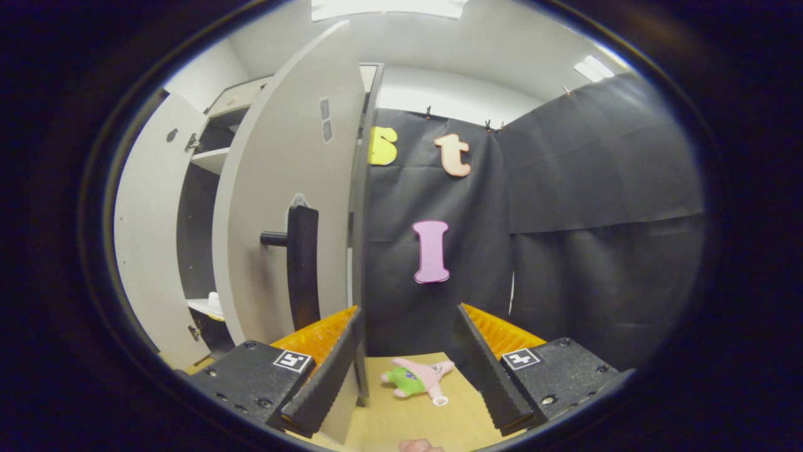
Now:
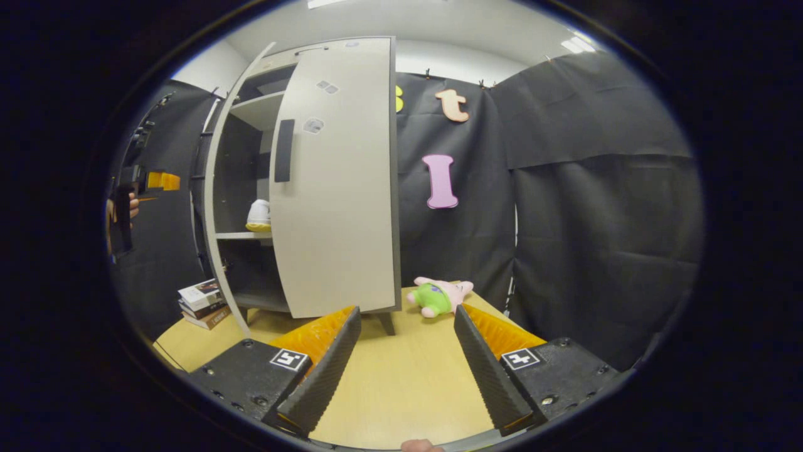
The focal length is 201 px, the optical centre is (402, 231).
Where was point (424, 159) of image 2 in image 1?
[415, 226]
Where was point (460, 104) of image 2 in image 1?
[462, 153]
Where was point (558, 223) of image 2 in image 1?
[558, 296]
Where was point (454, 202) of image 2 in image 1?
[445, 276]
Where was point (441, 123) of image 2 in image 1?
[439, 179]
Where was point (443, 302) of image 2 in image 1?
[416, 386]
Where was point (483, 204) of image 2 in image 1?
[478, 274]
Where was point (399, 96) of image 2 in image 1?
[392, 143]
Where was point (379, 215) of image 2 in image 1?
hidden
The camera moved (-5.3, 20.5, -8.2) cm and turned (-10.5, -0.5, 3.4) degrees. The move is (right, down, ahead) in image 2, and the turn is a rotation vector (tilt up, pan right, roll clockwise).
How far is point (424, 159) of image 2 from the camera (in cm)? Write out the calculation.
In image 1: (415, 226)
Lens distortion: too large to triangulate
Estimated depth ≈ 90.6 cm
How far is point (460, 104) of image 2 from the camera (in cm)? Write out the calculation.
In image 1: (462, 153)
Lens distortion: too large to triangulate
Estimated depth ≈ 94.5 cm
